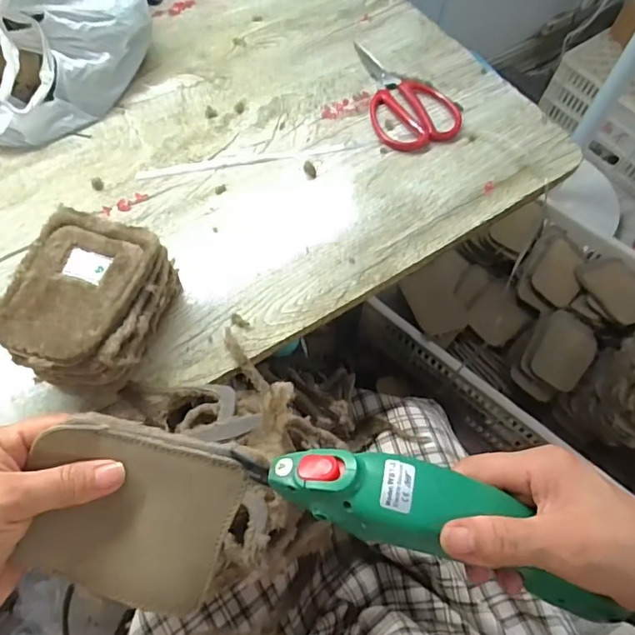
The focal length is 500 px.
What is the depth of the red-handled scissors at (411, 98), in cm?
59.6
